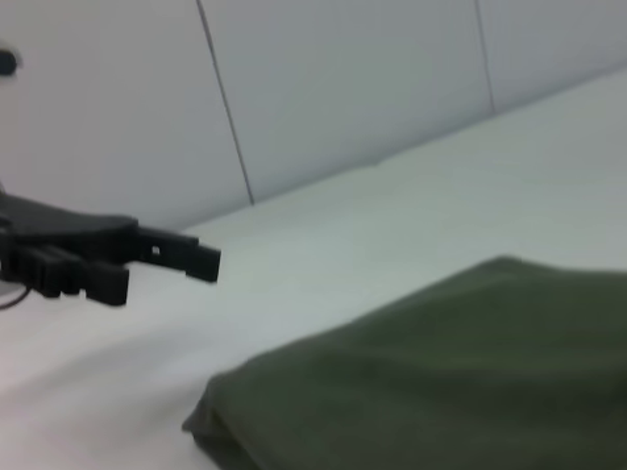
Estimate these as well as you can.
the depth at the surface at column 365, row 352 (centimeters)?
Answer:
49.0 cm
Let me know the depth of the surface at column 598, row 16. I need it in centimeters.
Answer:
117.5 cm
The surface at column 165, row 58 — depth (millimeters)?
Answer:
909 mm
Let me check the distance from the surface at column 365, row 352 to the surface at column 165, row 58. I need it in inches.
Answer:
21.1 in
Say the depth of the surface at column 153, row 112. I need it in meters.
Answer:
0.913 m
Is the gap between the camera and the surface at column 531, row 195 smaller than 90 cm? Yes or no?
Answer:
yes
